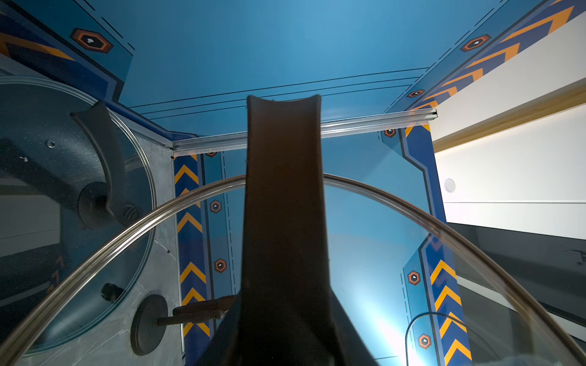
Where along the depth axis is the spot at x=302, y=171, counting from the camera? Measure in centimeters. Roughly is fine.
Approximately 9 centimeters.

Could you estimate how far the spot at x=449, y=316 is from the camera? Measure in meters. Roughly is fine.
That's 0.71 meters.

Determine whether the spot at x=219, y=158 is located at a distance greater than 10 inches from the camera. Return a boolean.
True

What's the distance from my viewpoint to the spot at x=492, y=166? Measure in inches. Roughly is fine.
Roughly 70 inches from the viewpoint.

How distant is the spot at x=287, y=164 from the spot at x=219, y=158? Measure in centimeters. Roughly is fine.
About 73 centimeters.

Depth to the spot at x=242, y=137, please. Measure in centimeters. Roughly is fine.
The depth is 75 centimeters.

